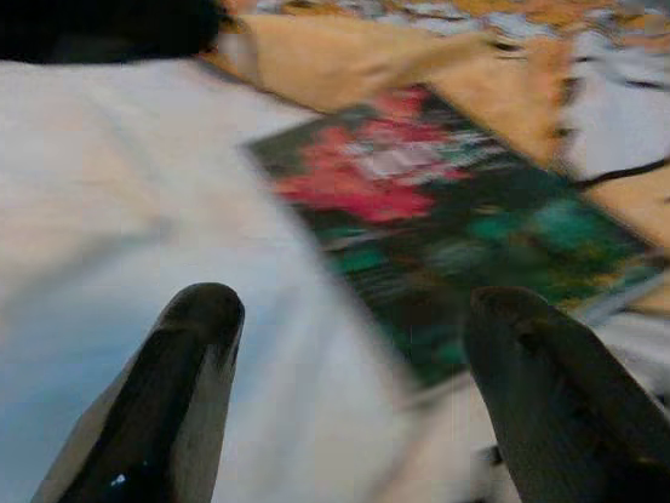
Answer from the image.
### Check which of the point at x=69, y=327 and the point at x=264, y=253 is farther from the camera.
point at x=264, y=253

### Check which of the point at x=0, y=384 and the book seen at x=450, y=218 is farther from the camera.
book seen at x=450, y=218

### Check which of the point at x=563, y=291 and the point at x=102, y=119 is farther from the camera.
point at x=102, y=119

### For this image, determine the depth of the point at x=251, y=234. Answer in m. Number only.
0.254

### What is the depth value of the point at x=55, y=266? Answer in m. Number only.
0.223

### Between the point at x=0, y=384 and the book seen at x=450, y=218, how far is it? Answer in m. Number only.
0.212

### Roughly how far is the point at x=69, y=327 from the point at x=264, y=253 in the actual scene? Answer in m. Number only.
0.093

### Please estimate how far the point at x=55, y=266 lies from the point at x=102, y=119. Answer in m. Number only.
0.164

